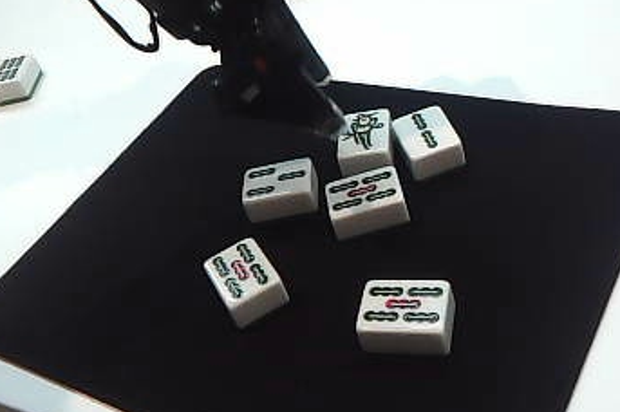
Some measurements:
- Please work out how wide the white tile at [248, 284] is. A rough figure will do.
- 3cm
- Compute the depth of the white tile at [248, 284] in camera coordinates. A rough figure will do.
- 44cm
